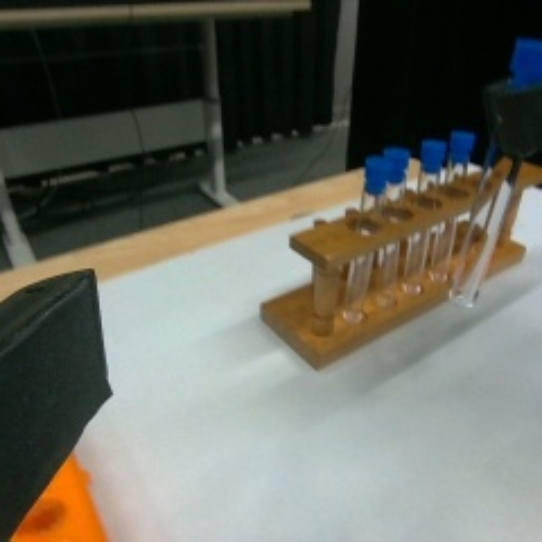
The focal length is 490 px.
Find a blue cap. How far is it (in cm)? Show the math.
Pixel: (536, 55)
Endpoints: (536, 39), (536, 82)
Size in the image = 82 − 39 = 43 px
Physical size ≈ 1.5 cm
Depth = focal length × physical size / size in the image = 490 × 1.5 / 43 = 17.1 cm
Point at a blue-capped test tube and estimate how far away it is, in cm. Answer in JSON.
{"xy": [378, 175], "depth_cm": 29.1}
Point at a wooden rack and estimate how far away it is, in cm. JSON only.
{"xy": [301, 315], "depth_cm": 34.7}
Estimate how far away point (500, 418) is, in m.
0.291
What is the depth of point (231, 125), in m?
2.422
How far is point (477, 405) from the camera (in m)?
0.299
